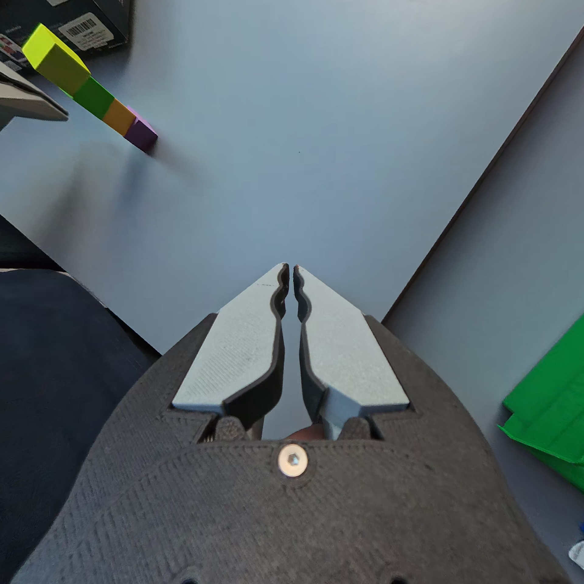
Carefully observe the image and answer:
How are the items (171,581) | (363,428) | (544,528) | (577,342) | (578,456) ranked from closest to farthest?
(171,581), (363,428), (578,456), (577,342), (544,528)

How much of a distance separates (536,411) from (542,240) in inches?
6.08

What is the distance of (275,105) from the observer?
0.241 m

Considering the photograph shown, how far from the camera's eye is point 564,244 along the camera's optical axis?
0.228 metres

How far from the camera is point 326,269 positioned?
220 millimetres

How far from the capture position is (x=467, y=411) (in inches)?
2.49

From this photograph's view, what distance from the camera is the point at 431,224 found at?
0.200 metres

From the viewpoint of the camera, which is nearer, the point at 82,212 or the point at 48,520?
the point at 48,520

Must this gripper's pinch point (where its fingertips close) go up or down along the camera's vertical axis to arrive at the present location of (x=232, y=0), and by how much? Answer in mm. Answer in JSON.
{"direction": "up", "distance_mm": 295}

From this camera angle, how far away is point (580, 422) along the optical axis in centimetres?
15.8

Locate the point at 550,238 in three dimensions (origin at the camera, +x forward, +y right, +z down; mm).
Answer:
(230, 244, -51)

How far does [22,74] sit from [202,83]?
284 mm

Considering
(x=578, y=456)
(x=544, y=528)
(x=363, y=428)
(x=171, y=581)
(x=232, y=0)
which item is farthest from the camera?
(x=232, y=0)

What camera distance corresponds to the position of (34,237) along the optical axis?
1.041 ft

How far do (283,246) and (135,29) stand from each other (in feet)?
1.077

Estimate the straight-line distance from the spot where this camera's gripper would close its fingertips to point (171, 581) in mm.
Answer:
131

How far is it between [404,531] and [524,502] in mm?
316

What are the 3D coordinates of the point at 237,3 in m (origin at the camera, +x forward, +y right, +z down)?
(0.258, -0.057, -0.303)

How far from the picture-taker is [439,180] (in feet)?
0.656

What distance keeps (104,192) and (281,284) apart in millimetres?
302

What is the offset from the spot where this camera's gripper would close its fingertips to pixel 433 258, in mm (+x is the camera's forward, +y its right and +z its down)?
(102, 147, -20)

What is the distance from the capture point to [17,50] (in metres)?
0.298

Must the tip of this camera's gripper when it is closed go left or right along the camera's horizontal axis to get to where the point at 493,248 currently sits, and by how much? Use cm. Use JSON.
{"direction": "right", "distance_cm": 20.0}

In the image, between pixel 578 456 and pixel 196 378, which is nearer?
pixel 196 378

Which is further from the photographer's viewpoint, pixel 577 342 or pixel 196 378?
pixel 577 342

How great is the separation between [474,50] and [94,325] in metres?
0.426

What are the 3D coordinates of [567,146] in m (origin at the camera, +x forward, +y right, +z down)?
(0.228, 0.256, -0.135)
